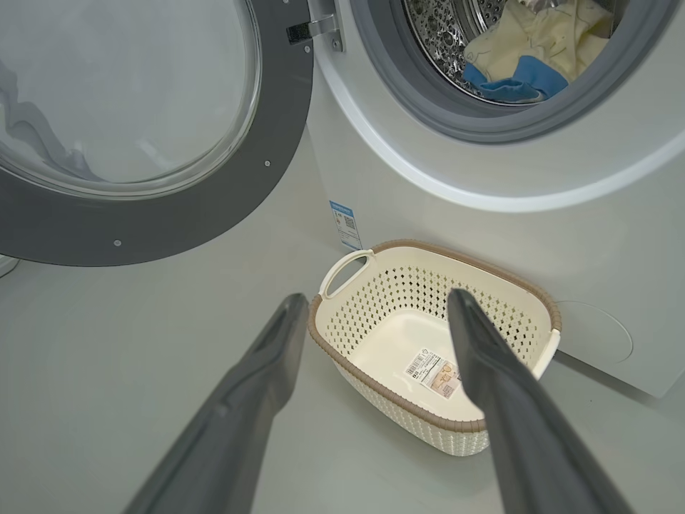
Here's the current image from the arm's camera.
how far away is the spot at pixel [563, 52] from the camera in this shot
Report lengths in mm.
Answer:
It's 393 mm away.
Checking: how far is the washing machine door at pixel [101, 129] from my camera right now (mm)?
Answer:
About 403 mm.
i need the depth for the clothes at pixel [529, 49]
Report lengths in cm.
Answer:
It's about 41.2 cm away.
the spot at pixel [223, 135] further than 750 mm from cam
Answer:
no
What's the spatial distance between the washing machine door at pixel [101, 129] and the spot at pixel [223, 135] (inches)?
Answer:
Approximately 5.0 in.
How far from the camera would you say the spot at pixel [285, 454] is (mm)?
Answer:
The depth is 491 mm.
